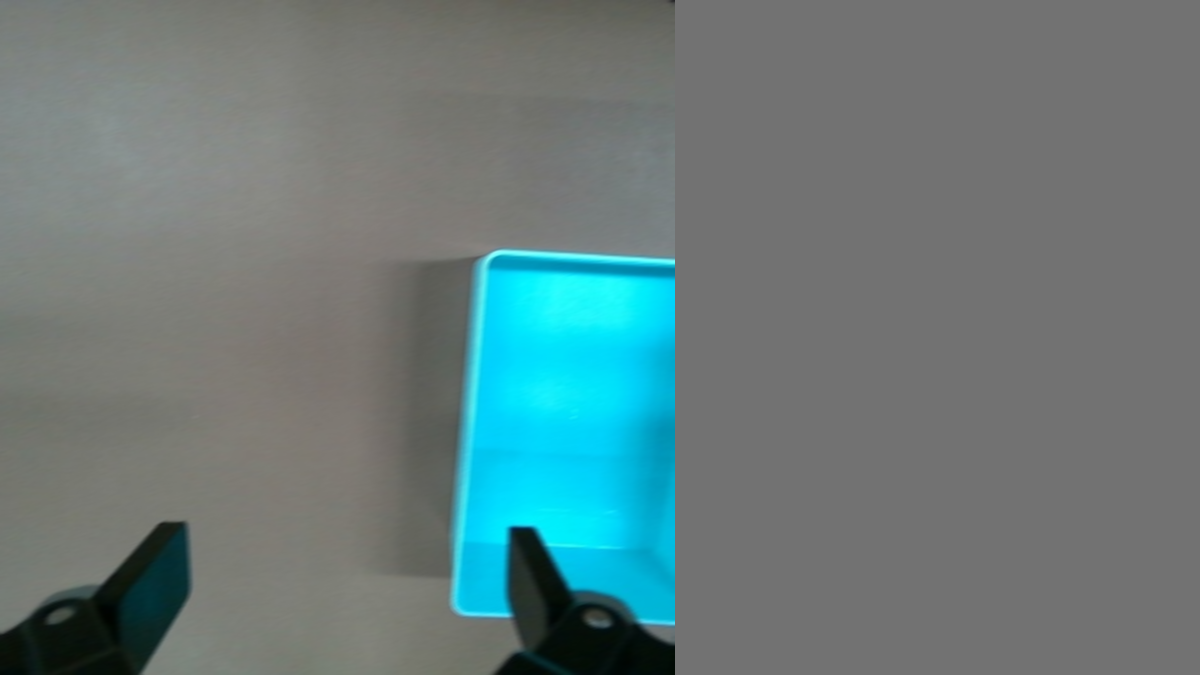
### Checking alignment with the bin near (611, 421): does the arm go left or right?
Right.

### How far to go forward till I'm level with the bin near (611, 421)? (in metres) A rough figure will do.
0.35 m.

